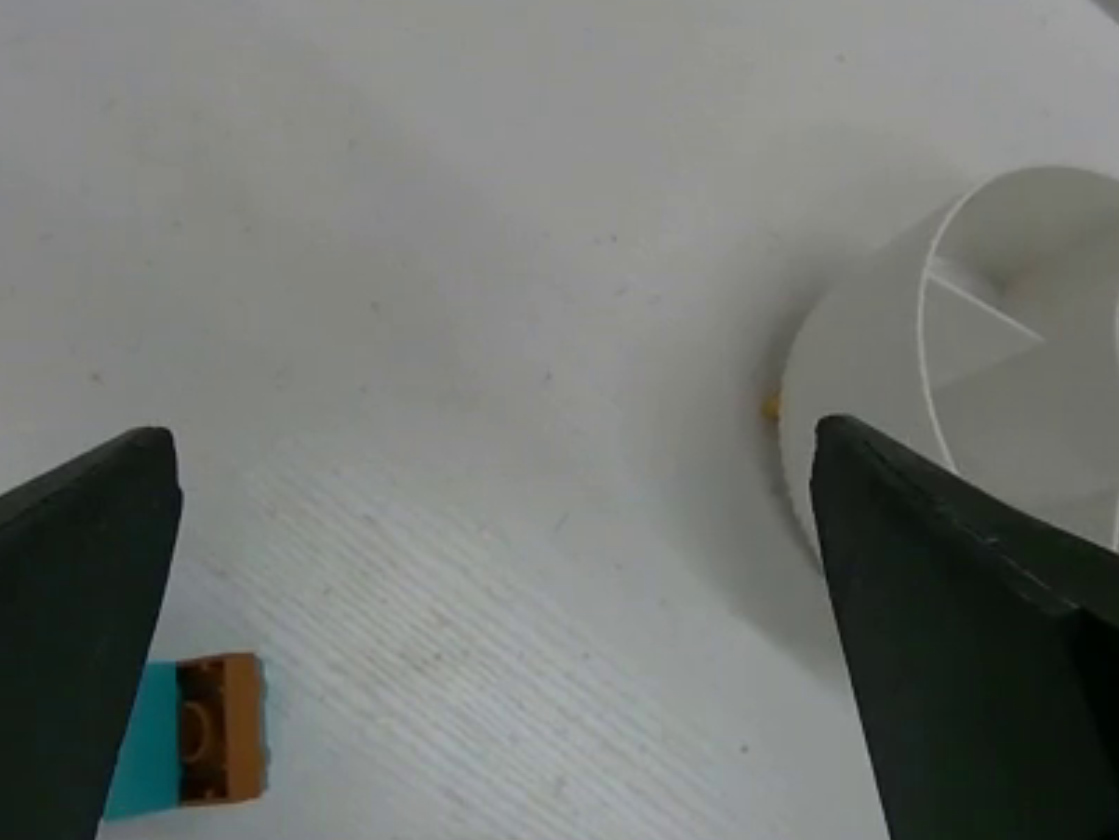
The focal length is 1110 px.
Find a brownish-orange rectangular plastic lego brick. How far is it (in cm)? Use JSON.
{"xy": [221, 687], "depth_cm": 24.5}
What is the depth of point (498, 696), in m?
0.315
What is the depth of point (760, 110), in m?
0.431
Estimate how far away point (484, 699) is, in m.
0.314
